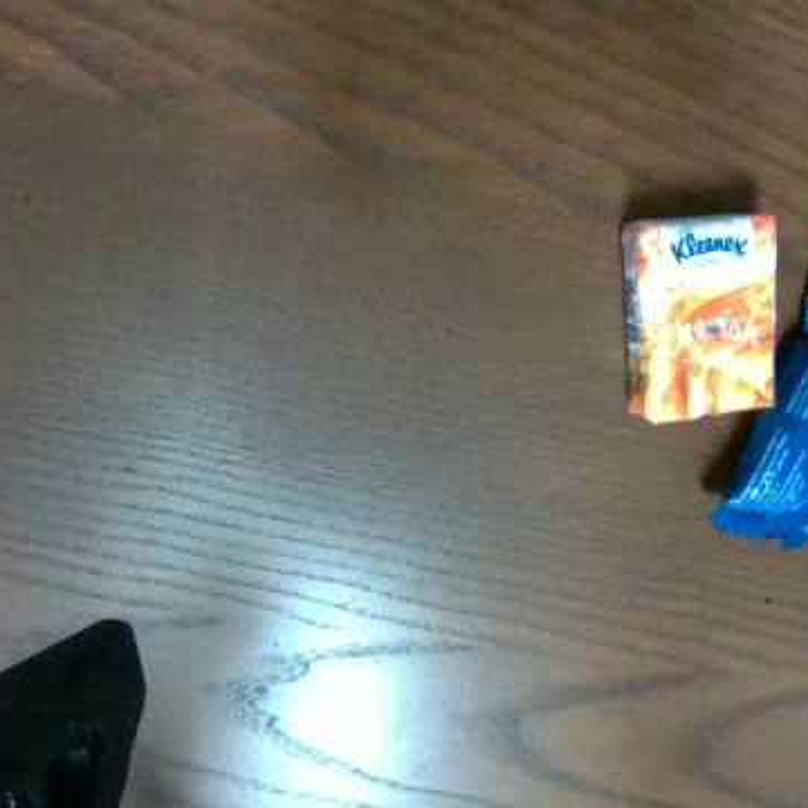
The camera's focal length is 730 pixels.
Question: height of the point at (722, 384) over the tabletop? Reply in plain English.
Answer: The point at (722, 384) is 30 mm above the tabletop.

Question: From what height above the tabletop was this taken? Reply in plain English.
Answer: The camera is 277 mm above the tabletop.

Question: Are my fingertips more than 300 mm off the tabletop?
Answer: No.

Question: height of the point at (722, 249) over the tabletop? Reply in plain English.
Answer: Measured up from the tabletop, the point at (722, 249) is at 32 mm.

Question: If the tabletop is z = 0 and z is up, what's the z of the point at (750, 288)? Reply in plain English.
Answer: Measured up from the tabletop, the point at (750, 288) is at 31 mm.

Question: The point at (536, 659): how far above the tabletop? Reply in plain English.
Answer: The point at (536, 659) is 0 mm above the tabletop.

